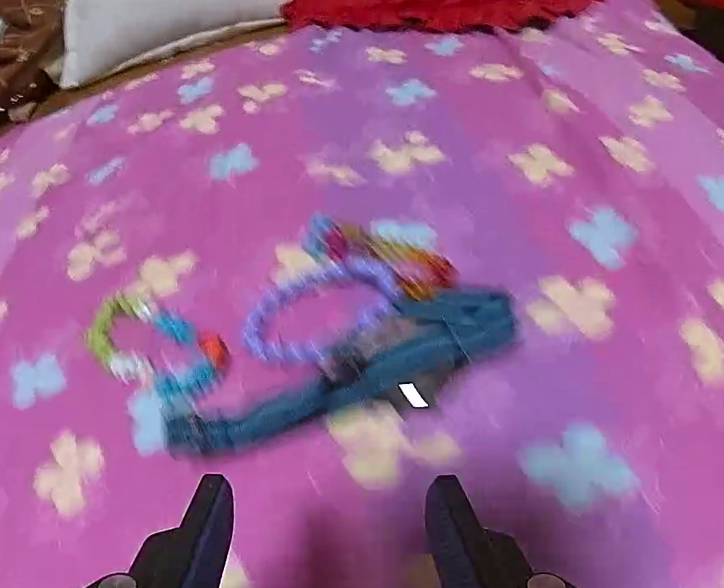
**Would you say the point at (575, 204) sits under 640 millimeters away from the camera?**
yes

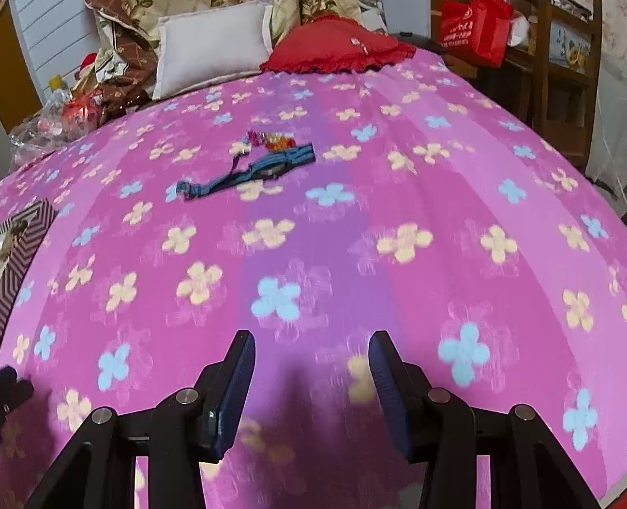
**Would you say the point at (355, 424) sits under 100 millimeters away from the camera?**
no

